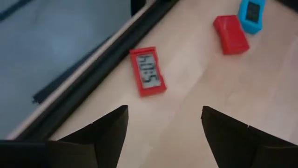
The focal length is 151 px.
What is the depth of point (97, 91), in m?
0.188
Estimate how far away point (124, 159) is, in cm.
16.8
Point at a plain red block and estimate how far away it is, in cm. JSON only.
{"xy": [231, 34], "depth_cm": 22.2}
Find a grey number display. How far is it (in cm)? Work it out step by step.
Pixel: (147, 71)
Opposite edges: (144, 54), (152, 86)
Size in the image = √((152 - 144)² + (86 - 54)²) = 33 px
True size ≈ 4.4 cm
Depth = focal length · true size / size in the image = 151 · 4.4 / 33 = 20.1 cm
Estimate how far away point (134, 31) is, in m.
0.211
